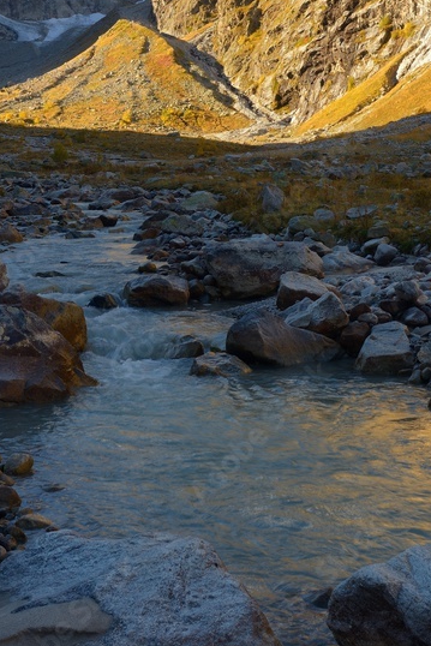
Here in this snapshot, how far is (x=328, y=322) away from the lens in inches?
493

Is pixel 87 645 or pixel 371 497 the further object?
pixel 371 497

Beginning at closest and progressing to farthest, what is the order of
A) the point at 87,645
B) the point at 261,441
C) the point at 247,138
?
the point at 87,645 < the point at 261,441 < the point at 247,138

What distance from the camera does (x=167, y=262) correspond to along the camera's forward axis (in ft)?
62.0

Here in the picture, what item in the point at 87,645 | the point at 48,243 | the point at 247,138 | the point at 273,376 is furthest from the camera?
the point at 247,138

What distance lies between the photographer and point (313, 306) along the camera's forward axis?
1280cm

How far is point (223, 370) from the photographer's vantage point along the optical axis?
11.8 m

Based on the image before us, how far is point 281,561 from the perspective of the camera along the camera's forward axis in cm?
664

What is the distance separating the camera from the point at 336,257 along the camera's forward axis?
56.1 ft

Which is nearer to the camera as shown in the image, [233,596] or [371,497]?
[233,596]

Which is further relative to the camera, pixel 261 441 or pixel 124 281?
pixel 124 281

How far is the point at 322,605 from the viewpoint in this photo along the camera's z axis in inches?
237

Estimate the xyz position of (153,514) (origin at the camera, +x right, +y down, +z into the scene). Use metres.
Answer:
(-0.61, 1.81, 7.44)

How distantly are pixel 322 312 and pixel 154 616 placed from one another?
7.83 m

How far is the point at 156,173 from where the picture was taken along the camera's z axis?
38717 millimetres

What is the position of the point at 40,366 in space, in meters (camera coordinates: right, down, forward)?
(-2.48, 0.61, 10.62)

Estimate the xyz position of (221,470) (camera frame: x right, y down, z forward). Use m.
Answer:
(0.05, 1.57, 8.47)

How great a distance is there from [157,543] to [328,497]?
2217mm

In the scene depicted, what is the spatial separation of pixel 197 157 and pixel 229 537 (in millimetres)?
43032

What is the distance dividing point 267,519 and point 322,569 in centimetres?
98

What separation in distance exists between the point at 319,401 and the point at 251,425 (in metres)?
1.34

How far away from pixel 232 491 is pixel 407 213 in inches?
547

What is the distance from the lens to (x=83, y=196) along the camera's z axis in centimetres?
3168
